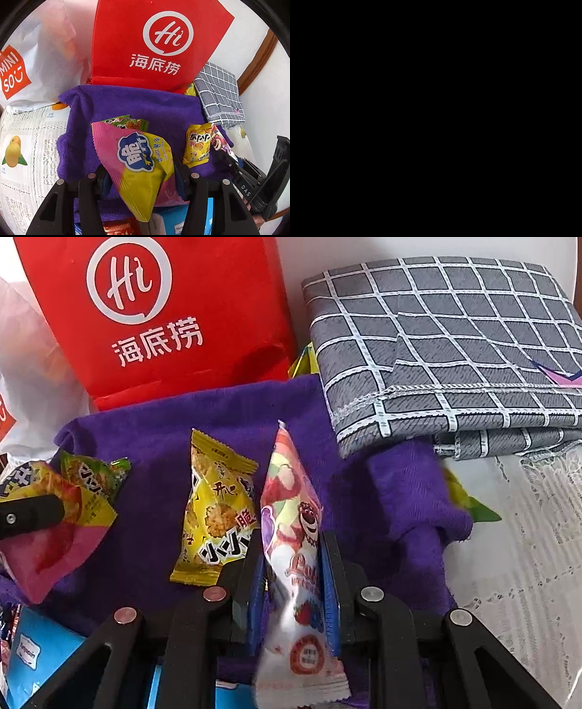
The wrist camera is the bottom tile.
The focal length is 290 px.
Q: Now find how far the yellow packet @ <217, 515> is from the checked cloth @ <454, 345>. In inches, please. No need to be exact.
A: 8 inches
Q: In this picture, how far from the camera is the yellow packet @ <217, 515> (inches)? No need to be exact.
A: 6 inches
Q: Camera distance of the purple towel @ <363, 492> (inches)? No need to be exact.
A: 7 inches
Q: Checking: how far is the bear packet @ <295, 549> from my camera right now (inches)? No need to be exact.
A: 4 inches
